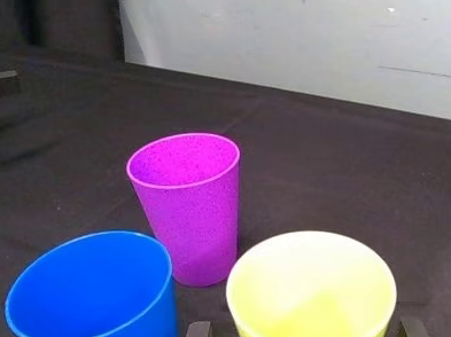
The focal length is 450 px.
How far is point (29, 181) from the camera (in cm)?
40.6
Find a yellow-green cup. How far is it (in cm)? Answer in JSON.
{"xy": [311, 295], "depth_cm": 20.9}
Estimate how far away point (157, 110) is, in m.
0.521
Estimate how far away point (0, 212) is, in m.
0.368
